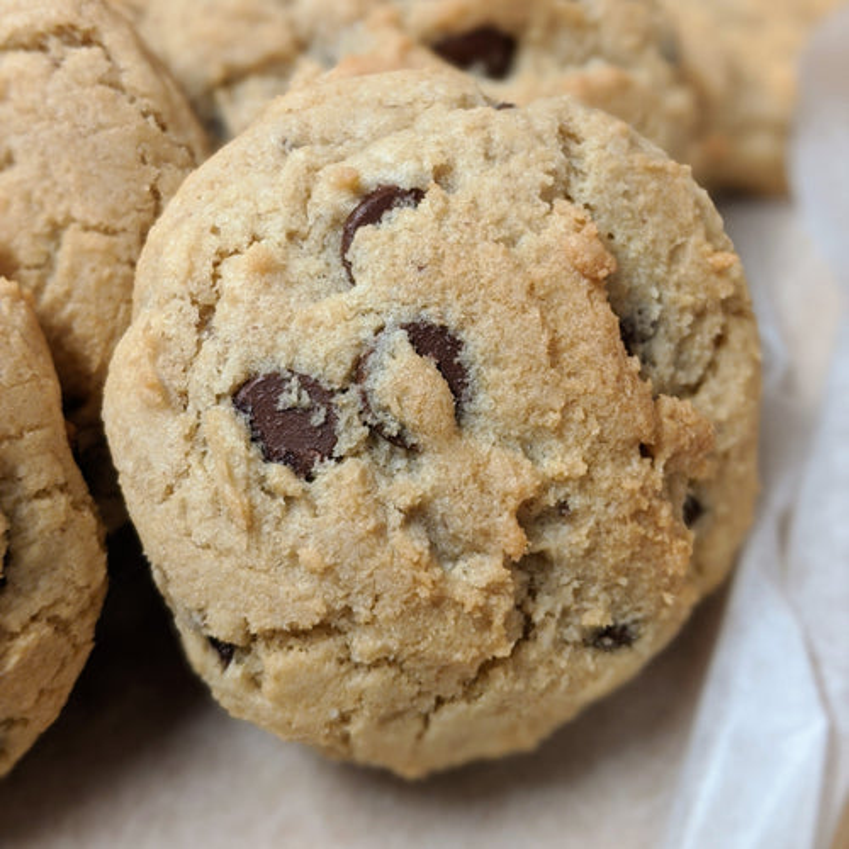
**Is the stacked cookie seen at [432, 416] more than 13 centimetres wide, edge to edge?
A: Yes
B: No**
B

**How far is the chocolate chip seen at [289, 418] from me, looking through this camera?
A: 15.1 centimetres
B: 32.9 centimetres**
A

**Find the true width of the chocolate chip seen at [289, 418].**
1.1 centimetres.

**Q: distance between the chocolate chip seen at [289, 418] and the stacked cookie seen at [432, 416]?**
1.4 centimetres.

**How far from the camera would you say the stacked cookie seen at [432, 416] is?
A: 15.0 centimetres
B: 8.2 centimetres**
A

